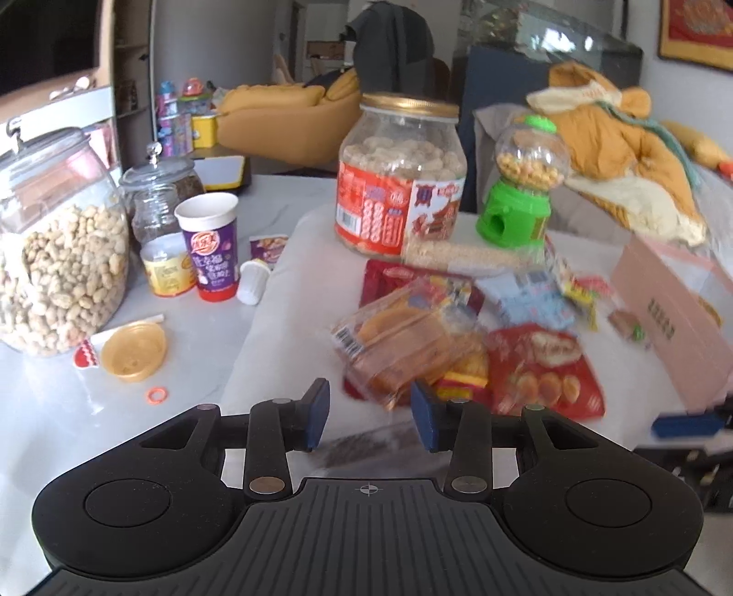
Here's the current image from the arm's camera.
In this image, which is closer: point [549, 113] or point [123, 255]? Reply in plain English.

Point [123, 255] is nearer the lens.

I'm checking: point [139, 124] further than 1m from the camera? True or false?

True.

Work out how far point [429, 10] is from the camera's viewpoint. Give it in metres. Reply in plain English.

Looks like 3.250m.

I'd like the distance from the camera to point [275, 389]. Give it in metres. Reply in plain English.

It's 0.181m away.

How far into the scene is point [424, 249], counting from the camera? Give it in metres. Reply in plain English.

That's 0.274m.

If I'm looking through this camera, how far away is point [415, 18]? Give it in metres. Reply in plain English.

Maybe 1.033m.

